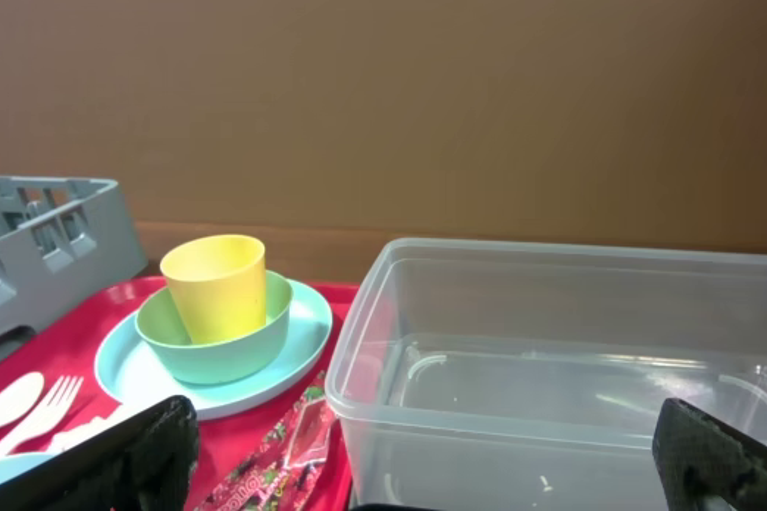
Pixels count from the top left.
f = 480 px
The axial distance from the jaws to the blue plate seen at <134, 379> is 0.213 m.
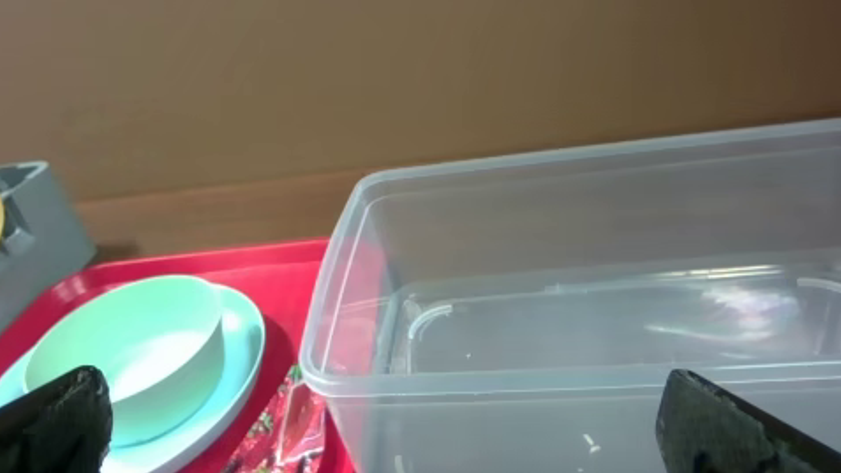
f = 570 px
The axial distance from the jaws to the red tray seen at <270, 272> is 0.324 m.
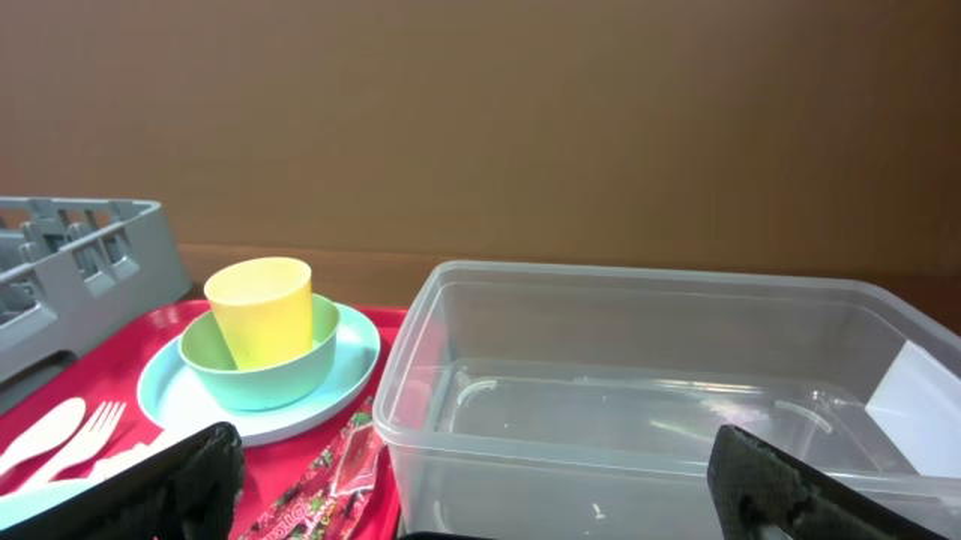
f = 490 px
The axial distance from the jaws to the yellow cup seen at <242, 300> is 0.245 m.
